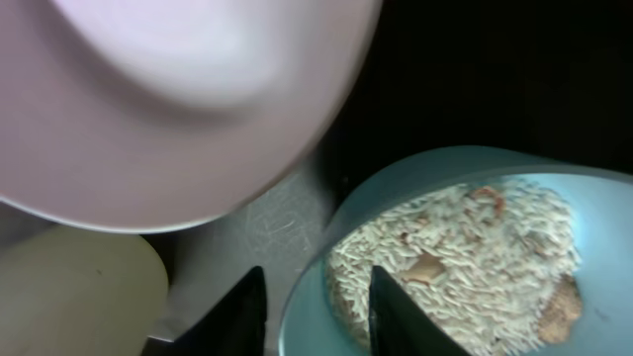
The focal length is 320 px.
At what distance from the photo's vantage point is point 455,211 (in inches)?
4.54

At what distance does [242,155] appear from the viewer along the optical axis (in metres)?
0.087

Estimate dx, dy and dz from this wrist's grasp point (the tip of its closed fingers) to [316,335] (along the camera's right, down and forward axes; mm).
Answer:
(1, 22, 19)

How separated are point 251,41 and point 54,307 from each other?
0.331 ft

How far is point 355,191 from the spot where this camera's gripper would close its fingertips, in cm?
4.0

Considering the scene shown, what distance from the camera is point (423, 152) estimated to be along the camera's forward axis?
0.113m

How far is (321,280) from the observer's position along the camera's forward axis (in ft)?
0.394

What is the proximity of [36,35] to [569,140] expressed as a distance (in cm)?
17.7

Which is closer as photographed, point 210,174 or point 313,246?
point 210,174

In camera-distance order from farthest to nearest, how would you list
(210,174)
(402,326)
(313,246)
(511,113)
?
1. (313,246)
2. (511,113)
3. (210,174)
4. (402,326)

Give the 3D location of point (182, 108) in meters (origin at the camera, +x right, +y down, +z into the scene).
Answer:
(-0.046, -0.024, 0.112)

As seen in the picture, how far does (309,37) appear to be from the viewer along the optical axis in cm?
10.0

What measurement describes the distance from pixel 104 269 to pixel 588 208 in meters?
0.167

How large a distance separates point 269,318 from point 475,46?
143mm

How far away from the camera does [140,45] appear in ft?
0.346

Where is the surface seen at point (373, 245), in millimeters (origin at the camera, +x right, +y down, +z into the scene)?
(22, 26, 120)

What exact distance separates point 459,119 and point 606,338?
0.292 feet

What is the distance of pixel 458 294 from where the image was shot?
11.8cm

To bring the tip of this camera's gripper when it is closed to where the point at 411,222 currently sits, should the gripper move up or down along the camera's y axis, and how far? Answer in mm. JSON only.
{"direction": "up", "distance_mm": 18}

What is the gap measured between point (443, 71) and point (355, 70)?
0.058 meters

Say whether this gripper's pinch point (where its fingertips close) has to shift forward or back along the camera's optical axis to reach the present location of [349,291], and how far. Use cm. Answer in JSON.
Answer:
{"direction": "forward", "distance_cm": 2.9}

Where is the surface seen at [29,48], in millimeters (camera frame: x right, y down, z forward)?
(-87, -39, 98)

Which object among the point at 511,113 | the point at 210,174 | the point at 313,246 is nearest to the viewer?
the point at 210,174

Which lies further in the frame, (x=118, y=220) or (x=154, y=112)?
(x=154, y=112)

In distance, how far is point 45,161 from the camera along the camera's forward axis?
0.088m

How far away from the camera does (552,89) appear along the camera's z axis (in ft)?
0.336
